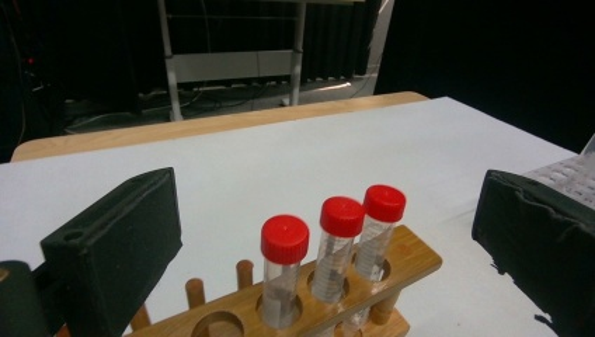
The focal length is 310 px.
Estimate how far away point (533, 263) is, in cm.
6.8
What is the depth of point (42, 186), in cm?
33.3
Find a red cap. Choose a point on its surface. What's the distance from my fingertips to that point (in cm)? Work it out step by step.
Where the fingertips would meet: pixel (323, 189), depth ≈ 11.4 cm
Red cap: pixel (285, 232), depth ≈ 12.7 cm
Forward = object depth - fingertip depth = 12.7 - 11.4 = 1.3 cm
Right of the fingertips ≈ -1.5 cm
Down from the fingertips ≈ 1.9 cm
Straight-line distance = √(forward² + right² + down²) = √(1.3² + (-1.5)² + 1.9²) = 2.7 cm
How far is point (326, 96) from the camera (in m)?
2.388
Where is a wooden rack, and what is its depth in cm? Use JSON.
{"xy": [226, 318], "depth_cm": 14.8}
